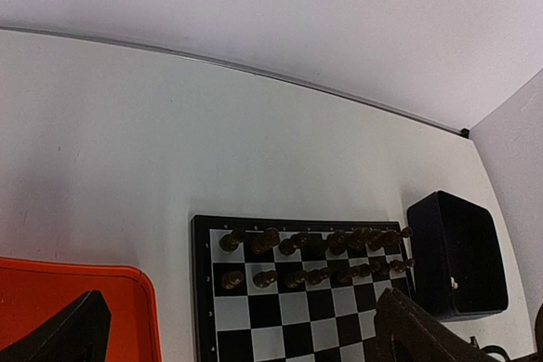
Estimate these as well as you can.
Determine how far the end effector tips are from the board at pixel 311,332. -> 225 mm
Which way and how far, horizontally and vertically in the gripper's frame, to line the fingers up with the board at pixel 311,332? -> 68 mm to the right and 186 mm down
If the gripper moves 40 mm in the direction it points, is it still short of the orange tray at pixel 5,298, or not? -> yes
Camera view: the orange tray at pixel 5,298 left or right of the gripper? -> left
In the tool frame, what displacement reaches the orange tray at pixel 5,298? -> 200 mm to the left, 109 mm down and 63 mm forward
